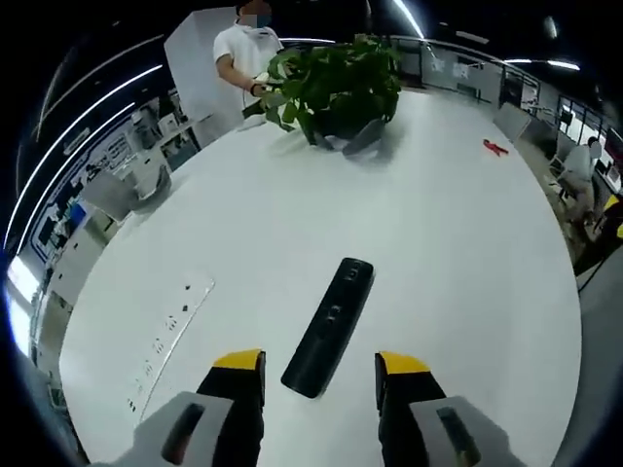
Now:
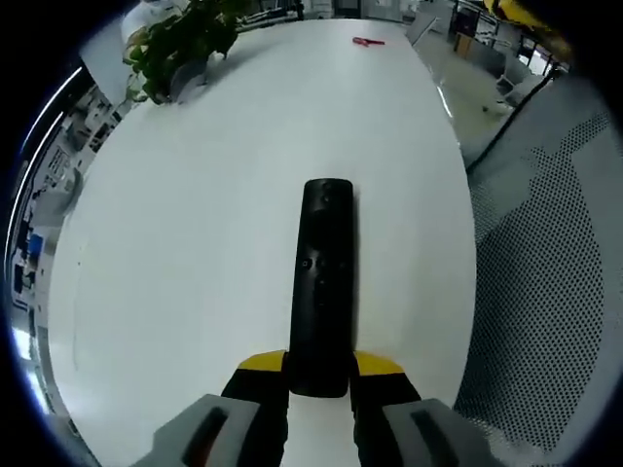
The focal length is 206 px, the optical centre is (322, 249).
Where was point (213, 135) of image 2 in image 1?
[452, 239]
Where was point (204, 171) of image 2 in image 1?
[467, 283]
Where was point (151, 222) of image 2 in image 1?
[414, 324]
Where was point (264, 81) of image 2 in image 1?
[456, 182]
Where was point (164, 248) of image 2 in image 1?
[447, 357]
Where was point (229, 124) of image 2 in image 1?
[460, 230]
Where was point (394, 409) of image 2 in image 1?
on the gripper
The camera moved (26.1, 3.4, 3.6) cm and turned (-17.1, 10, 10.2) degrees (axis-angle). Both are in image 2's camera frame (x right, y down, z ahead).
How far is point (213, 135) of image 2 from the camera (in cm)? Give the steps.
In image 1: (452, 239)
Lens distortion: too large to triangulate
Estimated depth ~ 20.9 cm
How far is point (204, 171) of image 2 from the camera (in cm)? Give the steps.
In image 1: (467, 283)
Lens distortion: too large to triangulate
Estimated depth ~ 18.7 cm
